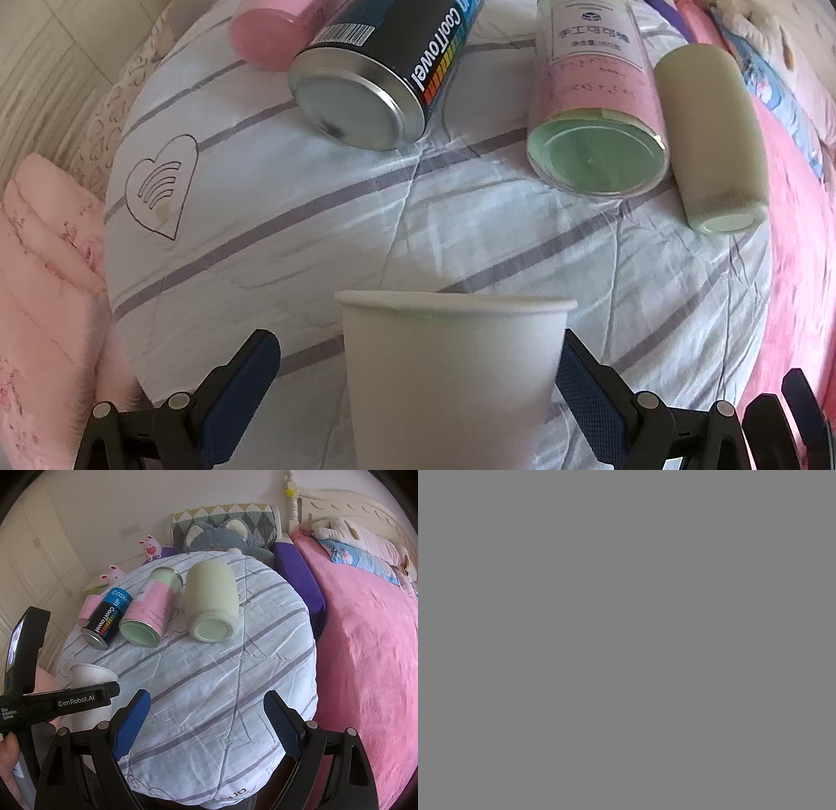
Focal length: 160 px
Question: In this picture, how far from the camera is point (184, 574), in cm?
Answer: It's roughly 34.6 cm from the lens.

Question: In this picture, how far from the camera is the cup near (90, 679), in cm?
Answer: It's roughly 15.7 cm from the lens.

Question: In this picture, how far from the camera is point (278, 553), in cm?
Answer: It's roughly 61.7 cm from the lens.

